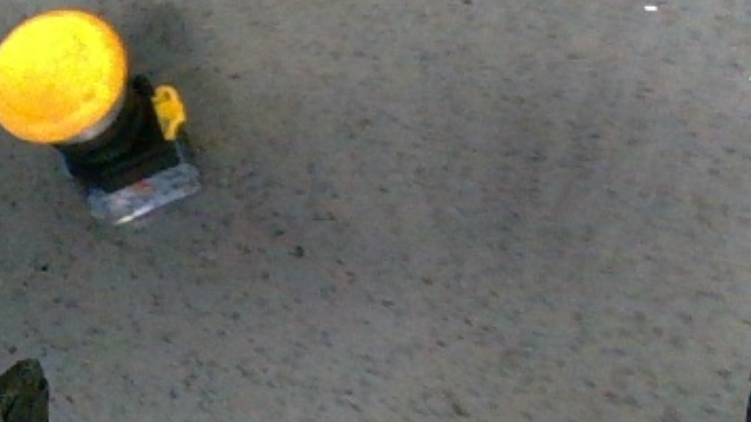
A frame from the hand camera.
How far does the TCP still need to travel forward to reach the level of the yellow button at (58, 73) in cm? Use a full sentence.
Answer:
The remaining forward travel before the fingers are even with the yellow button at (58, 73) is 13.3 cm.
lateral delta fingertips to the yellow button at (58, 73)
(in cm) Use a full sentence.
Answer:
The arm's lateral step to align the jaws with the yellow button at (58, 73) is 8.0 cm left.
